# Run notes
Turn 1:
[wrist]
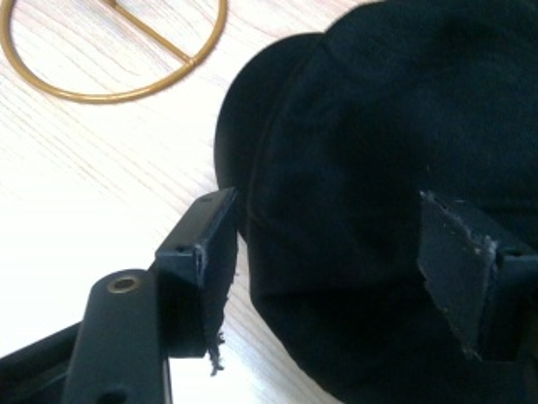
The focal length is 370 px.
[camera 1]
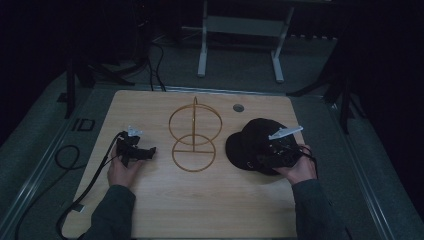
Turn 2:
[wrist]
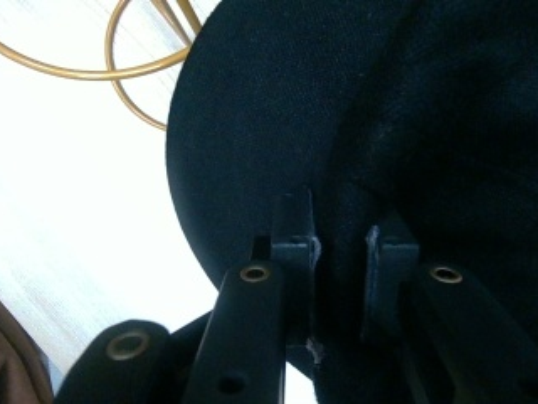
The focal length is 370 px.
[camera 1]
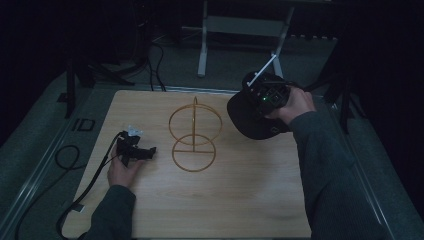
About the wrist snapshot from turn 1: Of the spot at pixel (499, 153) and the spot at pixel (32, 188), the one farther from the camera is the spot at pixel (32, 188).
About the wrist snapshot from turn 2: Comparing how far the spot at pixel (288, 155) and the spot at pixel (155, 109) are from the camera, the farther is the spot at pixel (155, 109).
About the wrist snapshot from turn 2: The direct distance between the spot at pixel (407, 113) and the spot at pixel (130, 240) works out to 30.6 centimeters.
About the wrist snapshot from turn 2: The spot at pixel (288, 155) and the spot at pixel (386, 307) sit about 6.8 centimeters from each other.
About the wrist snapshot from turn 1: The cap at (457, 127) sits 15.1 centimeters from the camera.
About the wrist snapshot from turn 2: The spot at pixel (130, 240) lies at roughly 34.9 centimeters from the camera.
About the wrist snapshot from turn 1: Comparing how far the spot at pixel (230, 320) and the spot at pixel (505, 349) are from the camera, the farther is the spot at pixel (230, 320).
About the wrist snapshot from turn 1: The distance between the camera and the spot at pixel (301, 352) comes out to 14.8 centimeters.
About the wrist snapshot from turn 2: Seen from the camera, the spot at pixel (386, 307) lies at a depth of 8.1 centimeters.
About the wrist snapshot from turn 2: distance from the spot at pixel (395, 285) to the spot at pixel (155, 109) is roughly 31.9 centimeters
